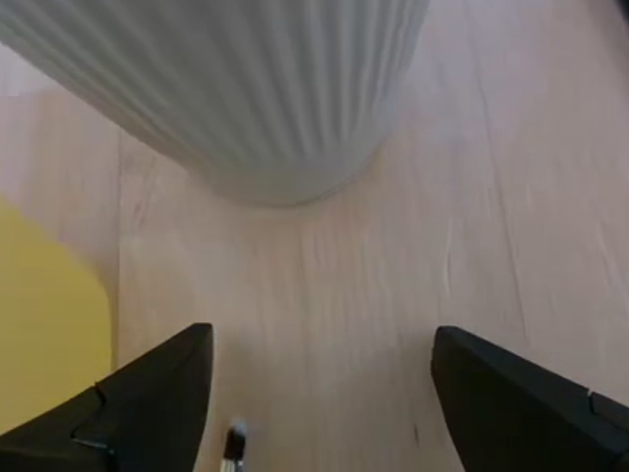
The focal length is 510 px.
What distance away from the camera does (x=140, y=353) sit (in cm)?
12.4

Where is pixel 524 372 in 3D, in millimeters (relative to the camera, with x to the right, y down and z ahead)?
(33, 22, 83)

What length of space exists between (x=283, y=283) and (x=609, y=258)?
0.249 feet

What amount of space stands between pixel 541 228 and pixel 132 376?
0.323 feet

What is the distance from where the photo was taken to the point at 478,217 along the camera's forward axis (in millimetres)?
127

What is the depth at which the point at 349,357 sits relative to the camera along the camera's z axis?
120 mm

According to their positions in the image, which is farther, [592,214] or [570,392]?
[592,214]

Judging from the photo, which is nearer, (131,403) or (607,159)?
(131,403)

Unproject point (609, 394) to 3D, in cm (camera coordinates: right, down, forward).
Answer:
(6.4, 3.5, 11.4)

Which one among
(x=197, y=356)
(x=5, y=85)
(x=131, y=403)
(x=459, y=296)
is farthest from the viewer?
(x=5, y=85)

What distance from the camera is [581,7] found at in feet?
0.456

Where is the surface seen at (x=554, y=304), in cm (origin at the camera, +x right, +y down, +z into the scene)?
(5.5, 1.6, 12.0)

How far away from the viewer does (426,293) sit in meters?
0.123

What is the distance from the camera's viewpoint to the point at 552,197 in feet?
0.416

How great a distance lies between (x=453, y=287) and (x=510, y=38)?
0.222 ft

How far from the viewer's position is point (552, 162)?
12.9cm

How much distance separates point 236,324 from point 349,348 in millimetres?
28

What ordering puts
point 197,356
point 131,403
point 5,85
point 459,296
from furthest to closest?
point 5,85, point 459,296, point 197,356, point 131,403

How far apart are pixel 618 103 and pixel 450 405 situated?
8.8 centimetres

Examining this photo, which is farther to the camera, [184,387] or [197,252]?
[197,252]

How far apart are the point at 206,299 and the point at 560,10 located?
0.389 feet

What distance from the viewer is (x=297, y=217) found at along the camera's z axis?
13.0 cm

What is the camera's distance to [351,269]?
0.126 meters
